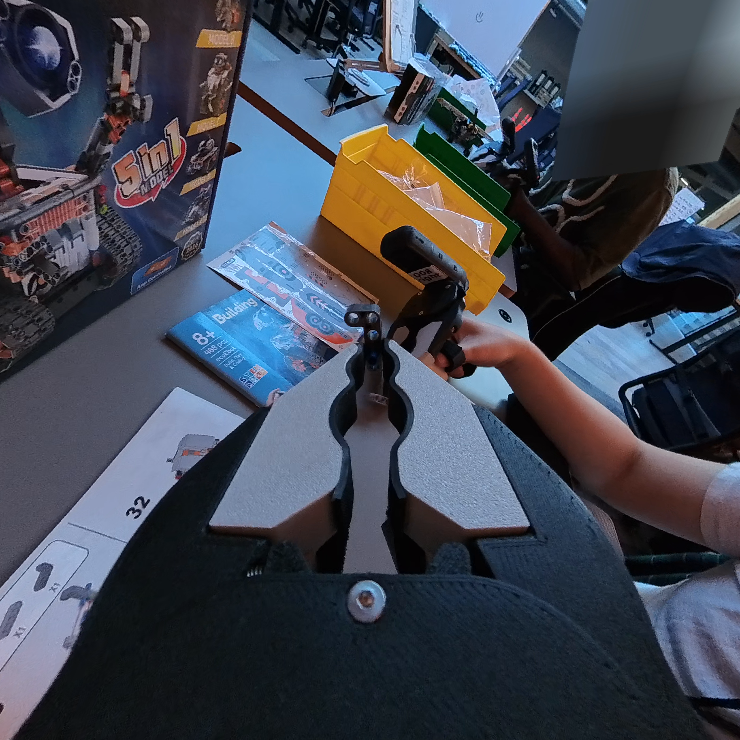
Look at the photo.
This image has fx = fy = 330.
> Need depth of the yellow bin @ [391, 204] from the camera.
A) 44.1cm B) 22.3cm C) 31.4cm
A)
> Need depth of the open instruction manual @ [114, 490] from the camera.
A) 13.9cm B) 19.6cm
B)
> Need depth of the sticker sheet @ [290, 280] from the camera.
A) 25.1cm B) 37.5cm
B)
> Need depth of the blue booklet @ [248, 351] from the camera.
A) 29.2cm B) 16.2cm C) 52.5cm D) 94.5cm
A)
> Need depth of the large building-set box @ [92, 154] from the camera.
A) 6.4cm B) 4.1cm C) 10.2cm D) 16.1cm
D)
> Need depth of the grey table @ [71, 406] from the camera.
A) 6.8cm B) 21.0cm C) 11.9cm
B)
